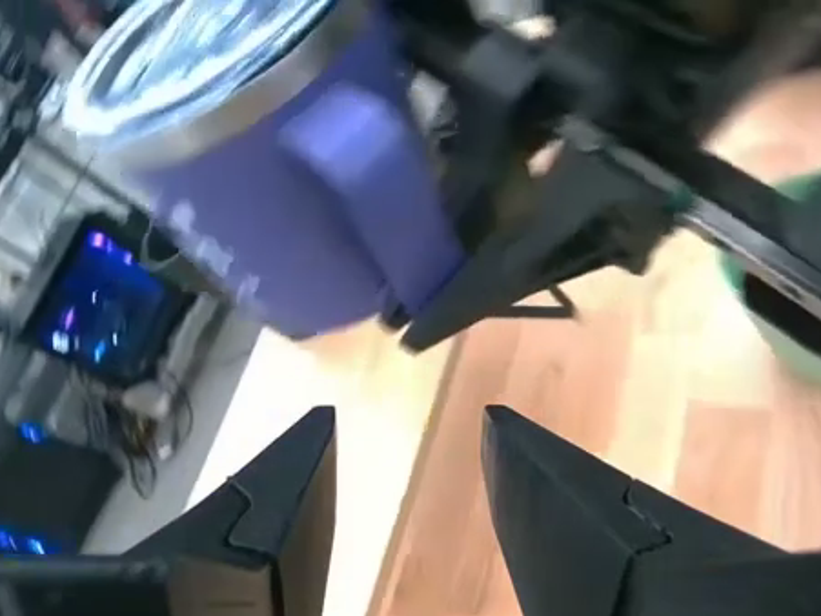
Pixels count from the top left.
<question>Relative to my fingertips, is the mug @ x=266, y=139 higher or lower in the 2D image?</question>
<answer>higher</answer>
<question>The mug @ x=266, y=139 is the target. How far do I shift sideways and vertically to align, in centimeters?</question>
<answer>left: 3.4 cm and up: 5.1 cm</answer>
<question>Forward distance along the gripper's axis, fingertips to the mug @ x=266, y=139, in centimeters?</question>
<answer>roughly 6.6 cm</answer>
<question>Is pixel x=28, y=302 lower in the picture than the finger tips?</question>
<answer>no</answer>
